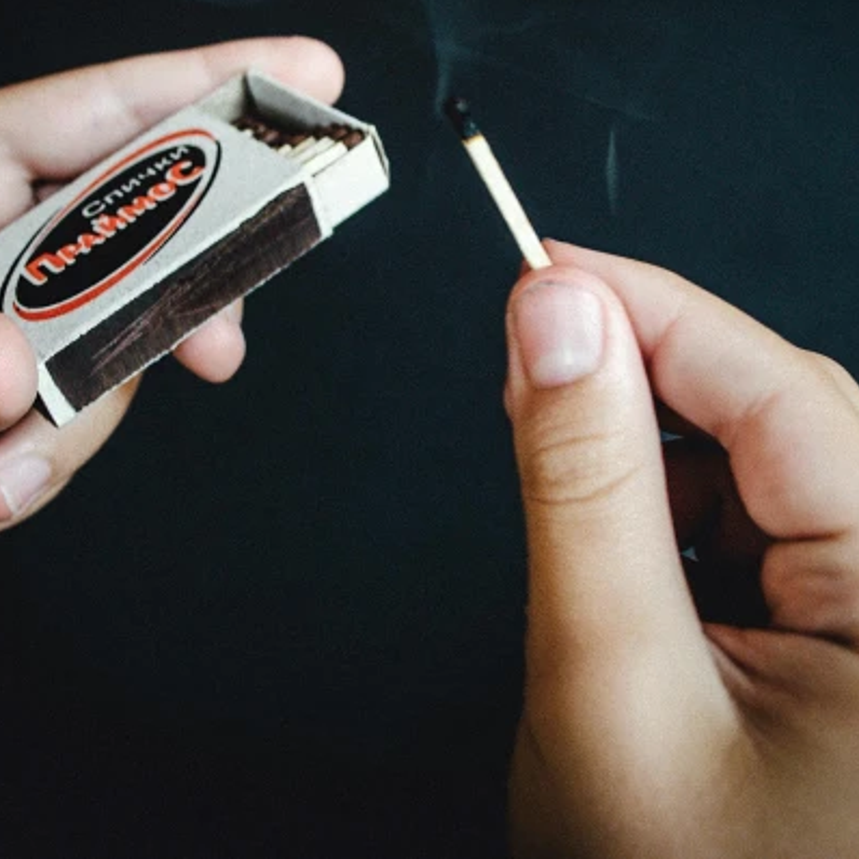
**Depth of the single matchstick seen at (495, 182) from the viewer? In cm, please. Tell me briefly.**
The single matchstick seen at (495, 182) appears at a camera distance of 12.0 cm.

